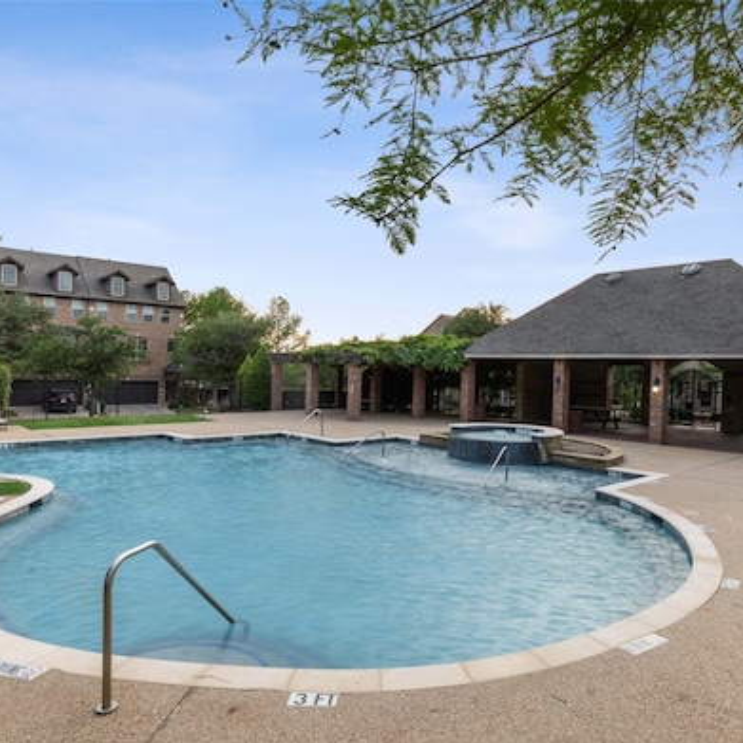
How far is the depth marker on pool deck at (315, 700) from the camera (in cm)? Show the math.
Endpoints: (287, 699), (338, 699)
Physical size ≈ 32.1 cm
Size in the image = 338 - 287 = 51 px
Focal length ≈ 580 px
Distance = focal length * physical size / size in the image = 580 * 32.1 / 51 = 365.1 cm
